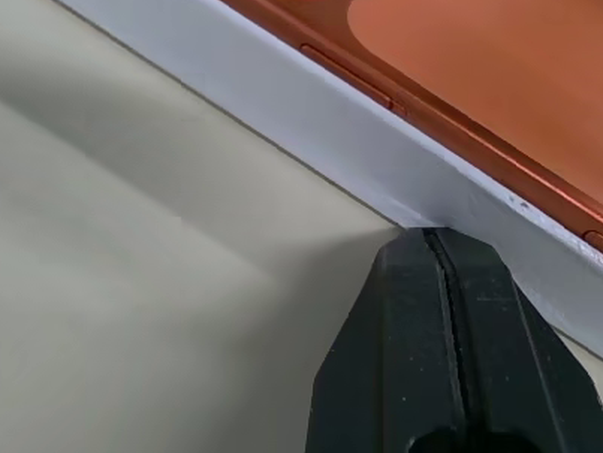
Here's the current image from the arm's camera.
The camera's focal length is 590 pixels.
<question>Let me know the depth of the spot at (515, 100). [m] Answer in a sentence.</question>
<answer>Relative to the camera, the spot at (515, 100) sits at a depth of 0.093 m.</answer>
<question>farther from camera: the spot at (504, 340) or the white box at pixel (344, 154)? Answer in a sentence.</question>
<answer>From the camera's viewpoint, the farther of the spot at (504, 340) and the white box at pixel (344, 154) is the white box at pixel (344, 154).</answer>
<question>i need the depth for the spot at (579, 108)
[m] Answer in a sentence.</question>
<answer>Looking through the camera, the spot at (579, 108) is about 0.097 m away.</answer>
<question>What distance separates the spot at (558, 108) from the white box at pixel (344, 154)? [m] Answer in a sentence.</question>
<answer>In the real scene, the spot at (558, 108) and the white box at pixel (344, 154) are separated by 0.038 m, point to point.</answer>
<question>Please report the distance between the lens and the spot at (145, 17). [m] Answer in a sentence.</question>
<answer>The image puts the spot at (145, 17) at a depth of 0.097 m.</answer>
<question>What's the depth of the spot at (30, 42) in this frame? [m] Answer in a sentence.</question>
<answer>The spot at (30, 42) appears at a camera distance of 0.102 m.</answer>
